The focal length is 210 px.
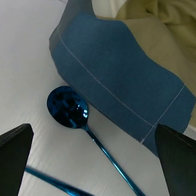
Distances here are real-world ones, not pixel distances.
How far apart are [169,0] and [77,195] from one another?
258 millimetres

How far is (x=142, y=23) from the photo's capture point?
8.35 inches

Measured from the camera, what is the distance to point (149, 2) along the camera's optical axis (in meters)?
0.254

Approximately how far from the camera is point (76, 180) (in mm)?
234

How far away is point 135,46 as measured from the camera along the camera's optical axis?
0.197 metres

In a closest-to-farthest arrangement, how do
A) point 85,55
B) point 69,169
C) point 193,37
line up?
point 85,55 → point 69,169 → point 193,37

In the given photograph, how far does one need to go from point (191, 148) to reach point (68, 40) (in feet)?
0.459

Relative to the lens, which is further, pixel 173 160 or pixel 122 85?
pixel 122 85

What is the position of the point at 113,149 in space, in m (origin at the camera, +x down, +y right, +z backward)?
(0.061, 0.018, -0.242)

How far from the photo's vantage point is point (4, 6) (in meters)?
0.238

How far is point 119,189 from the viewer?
24.0 cm

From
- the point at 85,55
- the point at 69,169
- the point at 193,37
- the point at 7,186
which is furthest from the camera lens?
the point at 193,37

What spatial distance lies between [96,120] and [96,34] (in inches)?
3.97

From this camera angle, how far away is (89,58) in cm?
18.7

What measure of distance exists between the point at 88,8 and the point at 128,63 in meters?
0.065

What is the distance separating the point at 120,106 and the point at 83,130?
7.0 centimetres

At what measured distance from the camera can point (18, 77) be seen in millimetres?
234

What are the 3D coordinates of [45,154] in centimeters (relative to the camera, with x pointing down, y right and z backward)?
(6.4, -6.0, -23.1)

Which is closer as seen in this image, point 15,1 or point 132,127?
point 132,127

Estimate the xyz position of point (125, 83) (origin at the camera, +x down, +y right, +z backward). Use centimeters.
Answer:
(-1.4, 2.5, -19.2)

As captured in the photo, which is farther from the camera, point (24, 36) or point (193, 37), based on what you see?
point (193, 37)

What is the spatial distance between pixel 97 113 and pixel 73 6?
0.118 m

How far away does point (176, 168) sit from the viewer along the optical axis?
0.369ft
